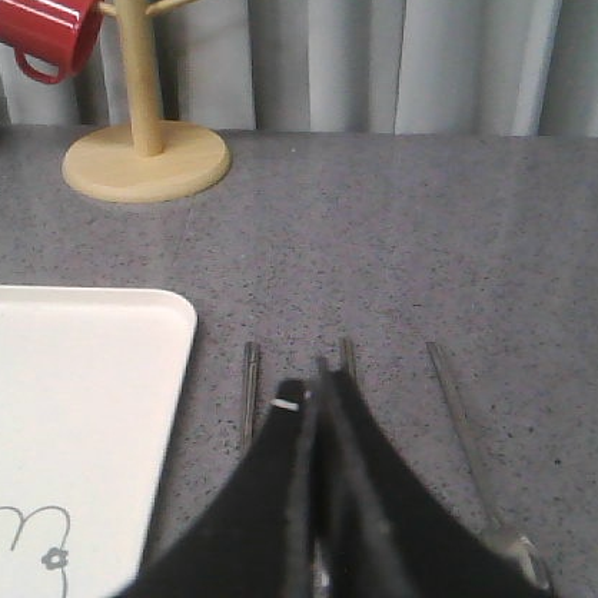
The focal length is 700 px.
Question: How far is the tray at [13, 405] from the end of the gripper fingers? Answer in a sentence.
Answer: Right now, the tray is 0.334 m from the gripper tips.

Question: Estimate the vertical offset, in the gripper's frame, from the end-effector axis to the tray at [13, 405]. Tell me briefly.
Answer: Move 0.157 m down.

